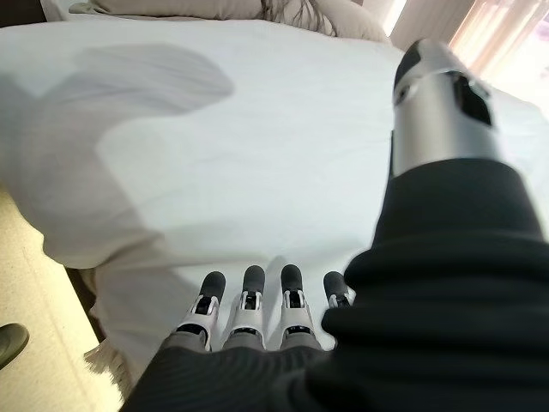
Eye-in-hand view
### Please tell me the depth of the white cloth at pixel column 257, row 146 as seen from the camera. Measure in cm. Digits only.
24.5

### Which is nearer in depth, the spot at pixel column 46, row 15 or the spot at pixel column 114, row 187?
spot at pixel column 114, row 187

### What's the z-distance of the spot at pixel column 194, row 326 from the camera, in cm? Digits only.
9.3

### closest to cam between the spot at pixel column 299, row 328 and the spot at pixel column 76, row 18?
spot at pixel column 299, row 328

### camera to the spot at pixel column 308, row 238 distance pls
Measure in cm. Digits only.
19.9

### Checking: how far is the spot at pixel column 207, row 251 from my camera right now, in cm? Digits only.
17.5

